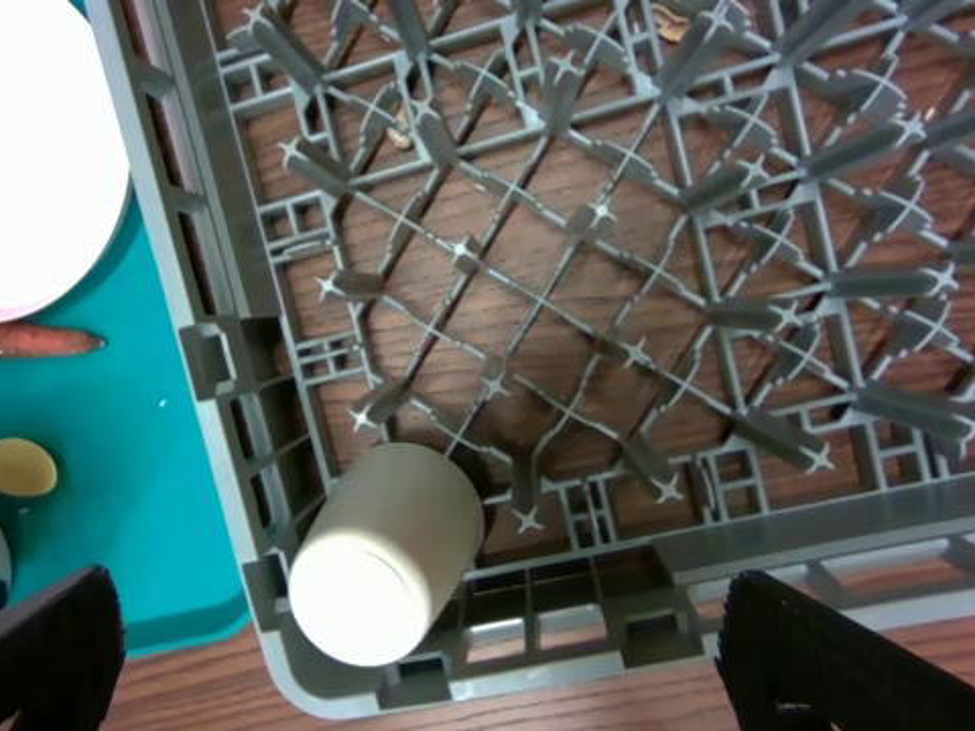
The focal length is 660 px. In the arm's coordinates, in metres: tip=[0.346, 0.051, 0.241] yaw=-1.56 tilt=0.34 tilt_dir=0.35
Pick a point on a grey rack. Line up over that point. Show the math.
Grey rack: at (783, 246)
Where the gripper would land: (477, 381)
Offset right in the picture ≈ 0.135 m
Offset up in the picture ≈ 0.066 m
Picture right, in the arm's axes = (cos(yaw), sin(yaw)) = (cos(-1.56), sin(-1.56)) = (0.011, -1.000)
Picture up, in the arm's axes = (-sin(yaw), cos(yaw)) = (1.000, 0.011)
Move = offset right * picture right + offset up * picture up = 0.135 * (0.011, -1.000) + 0.066 * (1.000, 0.011) = (0.067, -0.134) m
New position = tip + move = (0.346, 0.051) + (0.067, -0.134) = (0.413, -0.083) m
Distance to move = sqrt(0.067^2 + (-0.134)^2) = 0.150 m
Lined up to begin with (within 0.02 m)? 0.150 >= 0.02, so no
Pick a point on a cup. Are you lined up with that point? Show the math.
Cup: at (395, 539)
Where the gripper would land: (477, 381)
Offset right in the picture ≈ -0.027 m
Offset up in the picture ≈ -0.047 m
Picture right, in the arm's axes = (cos(yaw), sin(yaw)) = (cos(-1.56), sin(-1.56)) = (0.011, -1.000)
Picture up, in the arm's axes = (-sin(yaw), cos(yaw)) = (1.000, 0.011)
Move = offset right * picture right + offset up * picture up = -0.027 * (0.011, -1.000) + (-0.047) * (1.000, 0.011) = (-0.047, 0.026) m
New position = tip + move = (0.346, 0.051) + (-0.047, 0.026) = (0.299, 0.077) m
Distance to move = sqrt((-0.047)^2 + 0.026^2) = 0.054 m
Lined up (within 0.02 m)? 0.054 >= 0.02, so no
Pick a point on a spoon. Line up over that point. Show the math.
Spoon: at (11, 466)
Where the gripper would land: (477, 381)
Offset right in the picture ≈ -0.261 m
Offset up in the picture ≈ -0.052 m
Picture right, in the arm's axes = (cos(yaw), sin(yaw)) = (cos(-1.56), sin(-1.56)) = (0.011, -1.000)
Picture up, in the arm's axes = (-sin(yaw), cos(yaw)) = (1.000, 0.011)
Move = offset right * picture right + offset up * picture up = -0.261 * (0.011, -1.000) + (-0.052) * (1.000, 0.011) = (-0.055, 0.260) m
New position = tip + move = (0.346, 0.051) + (-0.055, 0.260) = (0.291, 0.311) m
Distance to move = sqrt((-0.055)^2 + 0.260^2) = 0.266 m
Lined up to begin with (within 0.02 m)? 0.266 >= 0.02, so no
